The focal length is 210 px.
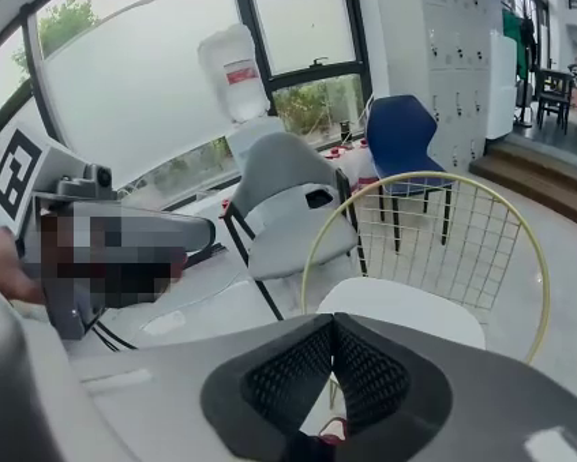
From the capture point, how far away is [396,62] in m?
1.067

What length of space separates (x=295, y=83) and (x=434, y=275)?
5.483 feet

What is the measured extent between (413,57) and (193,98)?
156.1 cm

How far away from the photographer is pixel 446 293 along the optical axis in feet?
2.638

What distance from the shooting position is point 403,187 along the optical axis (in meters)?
0.902

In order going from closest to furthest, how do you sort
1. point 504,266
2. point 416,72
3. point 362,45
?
1. point 504,266
2. point 416,72
3. point 362,45

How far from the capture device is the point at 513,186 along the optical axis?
1017 millimetres

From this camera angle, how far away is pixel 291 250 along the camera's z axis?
0.791 m

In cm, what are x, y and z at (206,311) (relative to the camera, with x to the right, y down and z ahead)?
(-53.2, 51.0, 129.5)

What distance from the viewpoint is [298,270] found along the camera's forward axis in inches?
28.24

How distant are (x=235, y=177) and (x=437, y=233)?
1600mm

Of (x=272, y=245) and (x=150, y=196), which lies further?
(x=150, y=196)

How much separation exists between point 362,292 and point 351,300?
38 mm

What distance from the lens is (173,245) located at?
0.452ft

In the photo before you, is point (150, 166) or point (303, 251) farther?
point (150, 166)

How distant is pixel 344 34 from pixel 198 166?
1.635m

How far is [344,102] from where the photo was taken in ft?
5.316

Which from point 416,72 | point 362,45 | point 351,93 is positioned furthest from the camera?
point 351,93

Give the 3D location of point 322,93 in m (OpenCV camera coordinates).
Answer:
(0.248, -1.182, 1.536)

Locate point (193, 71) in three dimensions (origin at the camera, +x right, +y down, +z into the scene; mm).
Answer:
(-729, -1085, 1204)

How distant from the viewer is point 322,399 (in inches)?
27.92

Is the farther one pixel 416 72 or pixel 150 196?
pixel 150 196

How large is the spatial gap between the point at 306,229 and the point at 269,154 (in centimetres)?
38.3
